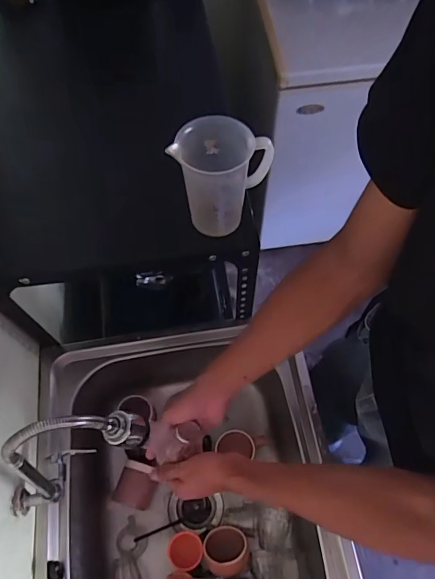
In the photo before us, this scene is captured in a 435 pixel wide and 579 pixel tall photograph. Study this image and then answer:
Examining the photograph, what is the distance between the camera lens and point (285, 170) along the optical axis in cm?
140.5

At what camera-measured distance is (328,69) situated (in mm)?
1163

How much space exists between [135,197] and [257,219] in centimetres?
90.0

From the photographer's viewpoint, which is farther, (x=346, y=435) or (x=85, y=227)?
(x=346, y=435)

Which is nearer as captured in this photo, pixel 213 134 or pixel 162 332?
pixel 213 134

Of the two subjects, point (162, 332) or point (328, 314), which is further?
point (162, 332)

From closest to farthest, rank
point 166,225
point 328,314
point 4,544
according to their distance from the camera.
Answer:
point 328,314 < point 4,544 < point 166,225

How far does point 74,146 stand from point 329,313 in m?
1.071

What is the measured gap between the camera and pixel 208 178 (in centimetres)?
49.1

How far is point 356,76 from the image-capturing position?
117.2 centimetres

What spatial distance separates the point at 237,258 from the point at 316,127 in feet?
2.730

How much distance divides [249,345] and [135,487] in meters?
0.447

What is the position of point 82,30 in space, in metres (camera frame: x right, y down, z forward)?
(-0.311, -0.589, 1.019)

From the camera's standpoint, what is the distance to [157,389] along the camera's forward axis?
0.898 meters

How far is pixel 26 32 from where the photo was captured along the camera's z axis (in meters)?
0.935

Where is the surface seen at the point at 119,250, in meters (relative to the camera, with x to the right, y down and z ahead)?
(-0.182, -0.068, 0.787)

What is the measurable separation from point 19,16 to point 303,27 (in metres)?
0.698

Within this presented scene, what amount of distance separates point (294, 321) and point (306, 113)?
3.020 ft

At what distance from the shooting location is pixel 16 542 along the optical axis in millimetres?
563

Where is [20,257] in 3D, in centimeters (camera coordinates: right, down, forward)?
(-35.3, -5.3, 76.5)

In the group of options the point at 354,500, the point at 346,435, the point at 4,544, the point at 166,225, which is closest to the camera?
the point at 354,500

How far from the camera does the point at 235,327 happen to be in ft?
2.626

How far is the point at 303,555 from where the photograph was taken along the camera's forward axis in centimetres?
72.1
